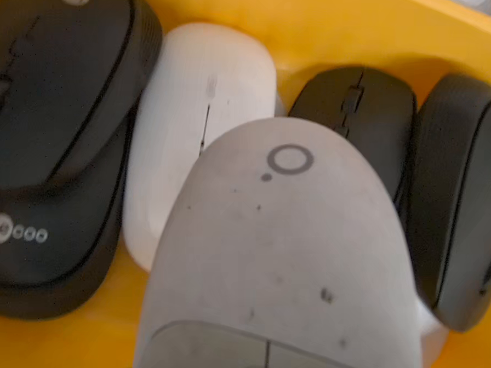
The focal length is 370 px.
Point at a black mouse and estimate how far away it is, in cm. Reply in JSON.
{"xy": [465, 156], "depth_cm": 13.9}
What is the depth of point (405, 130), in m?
0.16
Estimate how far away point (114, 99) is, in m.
0.13
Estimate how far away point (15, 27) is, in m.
0.12
